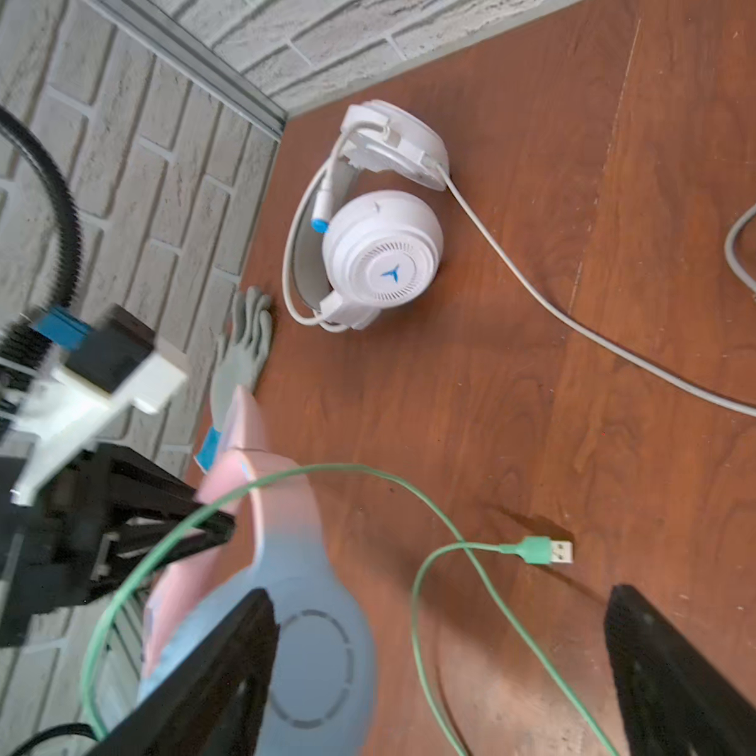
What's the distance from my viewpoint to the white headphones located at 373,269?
13.0 inches
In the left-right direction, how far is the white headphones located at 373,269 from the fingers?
left by 1.9 inches
